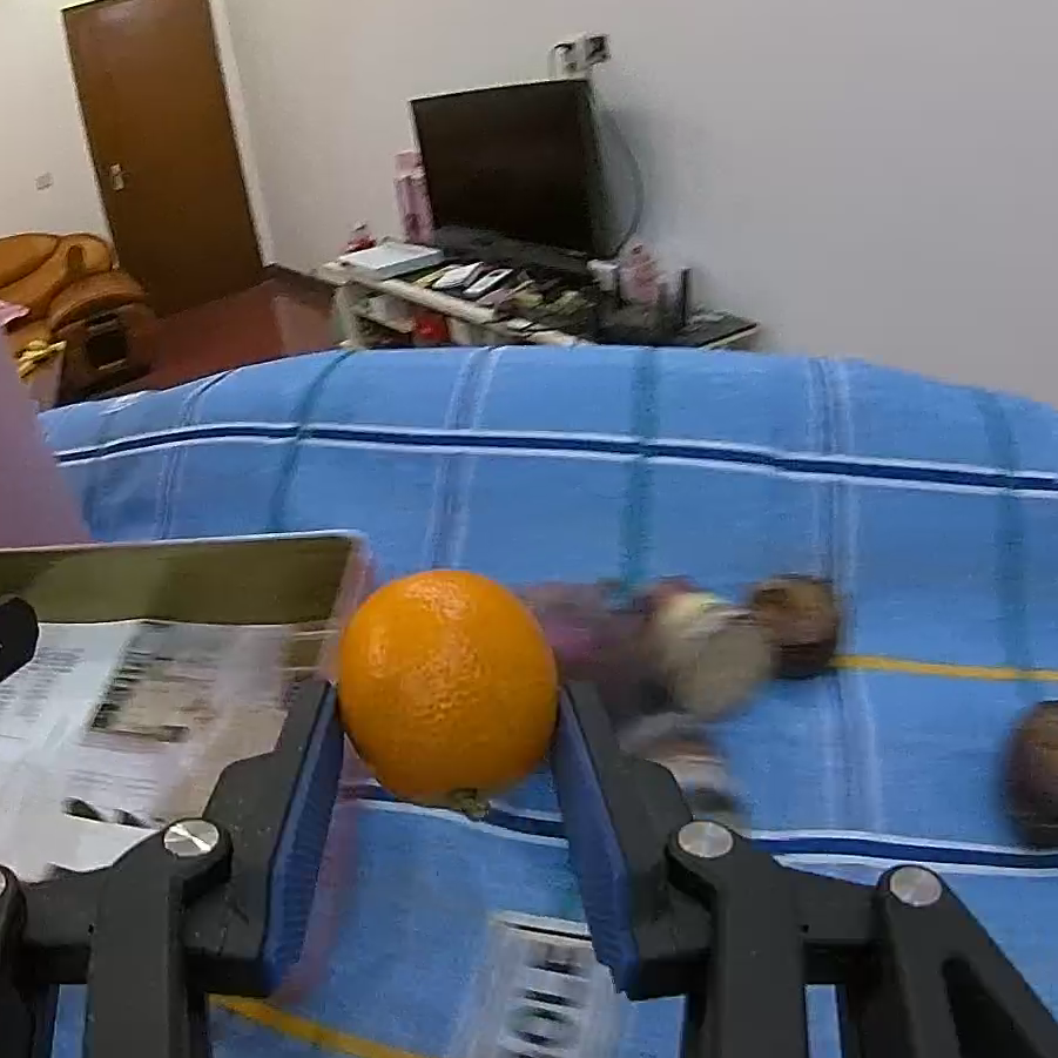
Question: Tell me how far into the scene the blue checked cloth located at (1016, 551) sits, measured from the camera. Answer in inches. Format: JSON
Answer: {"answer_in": 8.6}

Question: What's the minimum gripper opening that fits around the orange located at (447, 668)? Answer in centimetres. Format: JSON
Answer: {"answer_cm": 3.5}

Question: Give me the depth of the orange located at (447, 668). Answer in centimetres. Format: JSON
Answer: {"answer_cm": 10.8}

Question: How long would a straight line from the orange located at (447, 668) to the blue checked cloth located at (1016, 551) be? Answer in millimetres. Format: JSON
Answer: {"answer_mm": 250}

